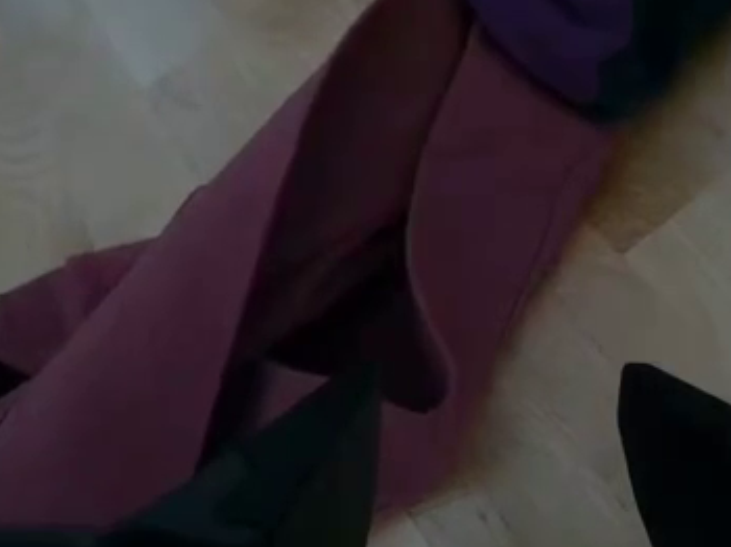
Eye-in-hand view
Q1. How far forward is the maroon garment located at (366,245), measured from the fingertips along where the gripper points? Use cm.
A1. 6.5 cm or so.

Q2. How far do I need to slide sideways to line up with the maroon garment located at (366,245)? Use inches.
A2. 1.1 in to the left or so.

